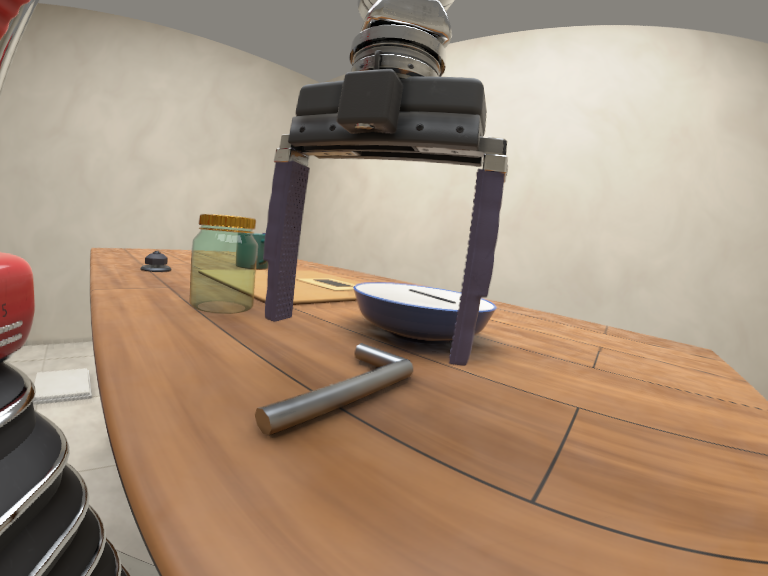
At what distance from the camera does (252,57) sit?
7.545 feet

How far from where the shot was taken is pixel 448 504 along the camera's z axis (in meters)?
0.13

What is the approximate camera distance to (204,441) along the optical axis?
14.3 centimetres

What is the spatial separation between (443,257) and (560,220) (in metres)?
0.78

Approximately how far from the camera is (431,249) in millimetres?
2173

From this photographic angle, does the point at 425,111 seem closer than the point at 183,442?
No

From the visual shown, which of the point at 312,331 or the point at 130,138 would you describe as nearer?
the point at 312,331

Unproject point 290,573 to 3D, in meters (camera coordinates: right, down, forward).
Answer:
(-0.031, 0.095, 0.080)

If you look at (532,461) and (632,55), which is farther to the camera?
(632,55)

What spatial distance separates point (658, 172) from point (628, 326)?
2.679 feet

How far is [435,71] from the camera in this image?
0.638 feet

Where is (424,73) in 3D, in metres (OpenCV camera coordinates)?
(0.026, -0.137, 0.184)

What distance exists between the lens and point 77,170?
1514 millimetres

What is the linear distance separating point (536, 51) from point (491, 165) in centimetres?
219.1

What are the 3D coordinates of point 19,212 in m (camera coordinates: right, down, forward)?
(-2.398, -0.497, 1.228)

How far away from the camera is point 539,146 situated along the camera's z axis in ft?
5.48

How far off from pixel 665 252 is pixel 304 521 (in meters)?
1.86

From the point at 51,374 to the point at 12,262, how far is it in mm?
1724

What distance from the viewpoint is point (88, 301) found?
174.7 centimetres

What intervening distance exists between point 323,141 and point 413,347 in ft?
0.78

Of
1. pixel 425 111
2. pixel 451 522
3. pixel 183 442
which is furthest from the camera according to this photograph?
pixel 425 111

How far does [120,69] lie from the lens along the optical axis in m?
1.52

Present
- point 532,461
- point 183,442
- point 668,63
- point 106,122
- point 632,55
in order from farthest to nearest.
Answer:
point 106,122 > point 632,55 > point 668,63 > point 532,461 > point 183,442
